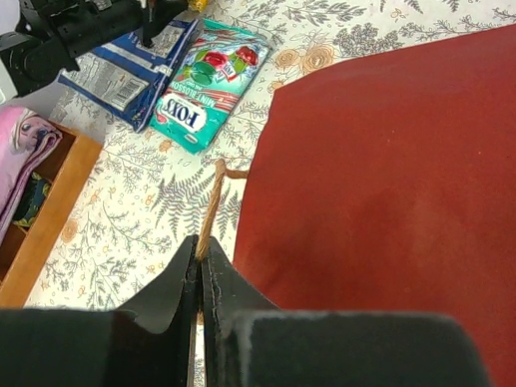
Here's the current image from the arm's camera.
### Is the wooden tray at <23, 254> neither left of the centre nor in the exact middle of the photo?
no

### Would the packet at <223, 61> lead if the twine handle and the packet at <223, 61> got reeled in toward the camera together?
no

### Subtracting the camera distance of the packet at <223, 61> from that of the twine handle, is the result positive or negative?
negative

### Suppose a robot must pull the wooden tray at <23, 254>, not push it, so it lines up with the image centre. Which side of the wooden tray at <23, 254> should the gripper hold, left or right?
right

### When handing tools across in bottom-to-top image order, which of the packet at <223, 61> or the twine handle passes over last?
the packet

